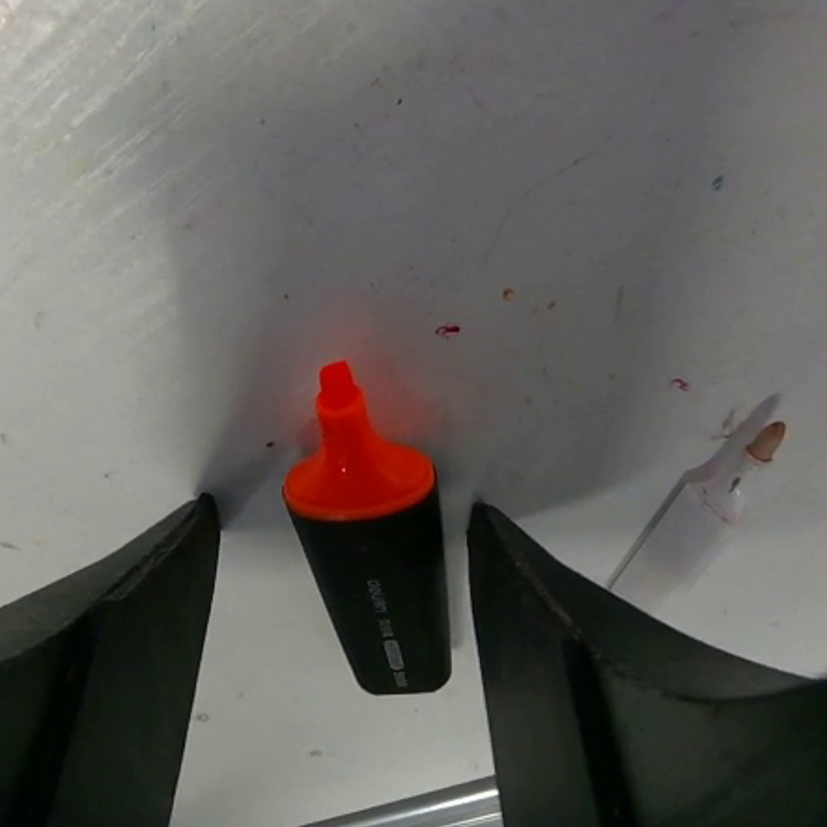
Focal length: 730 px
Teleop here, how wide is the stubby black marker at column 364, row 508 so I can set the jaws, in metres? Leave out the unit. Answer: 0.027
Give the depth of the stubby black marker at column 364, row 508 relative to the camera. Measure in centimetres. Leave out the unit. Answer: 12.7
